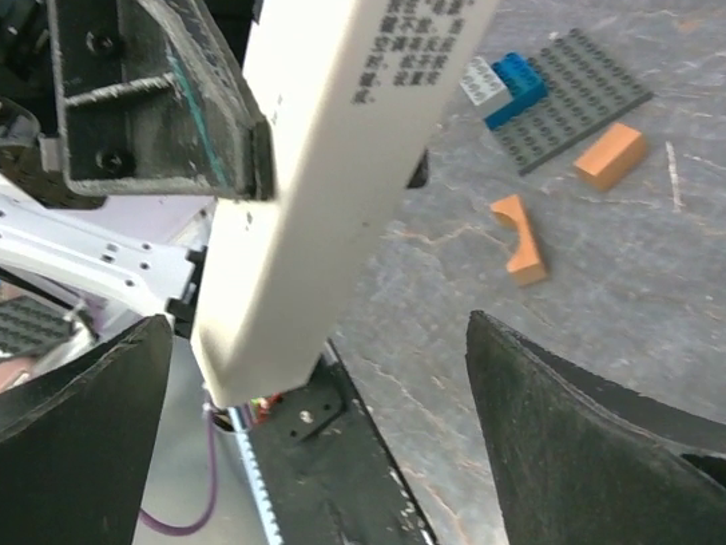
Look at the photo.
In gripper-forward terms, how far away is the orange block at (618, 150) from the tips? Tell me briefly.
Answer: Roughly 28cm ahead of the tips.
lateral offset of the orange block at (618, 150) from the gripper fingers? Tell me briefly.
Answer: Roughly 24cm right.
